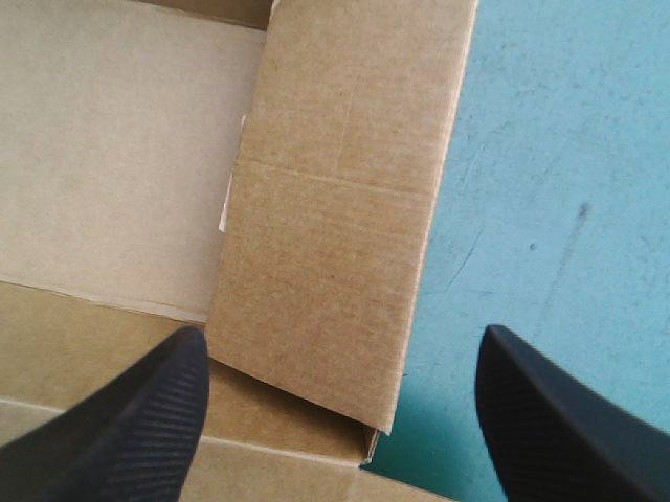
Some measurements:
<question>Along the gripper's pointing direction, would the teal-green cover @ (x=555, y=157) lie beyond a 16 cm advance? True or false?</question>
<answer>true</answer>
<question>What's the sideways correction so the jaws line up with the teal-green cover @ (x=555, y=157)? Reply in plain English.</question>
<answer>Taken left-right from the claw, the teal-green cover @ (x=555, y=157) is located 13.1 cm right.</answer>
